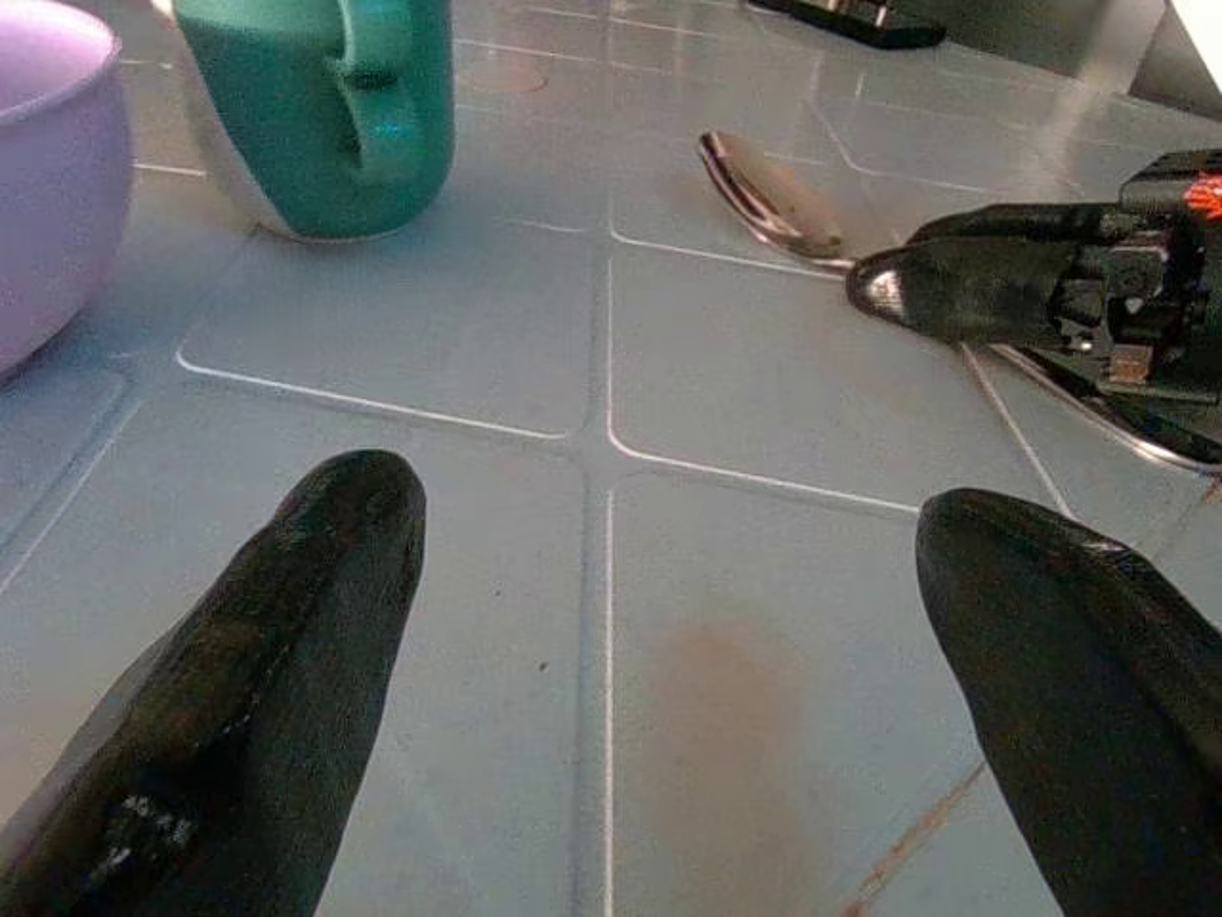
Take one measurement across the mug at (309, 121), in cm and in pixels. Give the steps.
True size ≈ 7.1 cm
Edges: (193, 121), (453, 121)
Size in the image = 453 − 193 = 260 px
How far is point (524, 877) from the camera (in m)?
0.111
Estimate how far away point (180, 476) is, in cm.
15.9
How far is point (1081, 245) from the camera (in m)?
0.194
